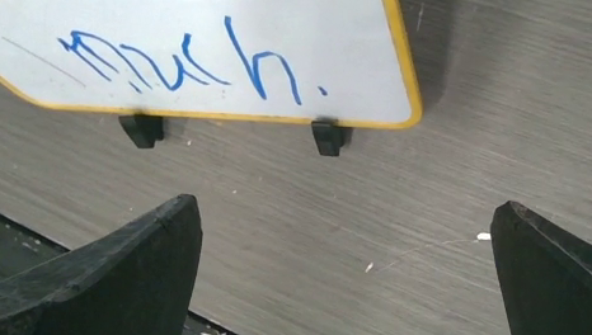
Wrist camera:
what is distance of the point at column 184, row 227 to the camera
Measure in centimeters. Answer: 14.1 cm.
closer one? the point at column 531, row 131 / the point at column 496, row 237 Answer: The point at column 496, row 237.
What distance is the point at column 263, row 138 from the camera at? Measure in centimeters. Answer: 39.0 cm.
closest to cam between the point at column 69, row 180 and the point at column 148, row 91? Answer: The point at column 148, row 91.
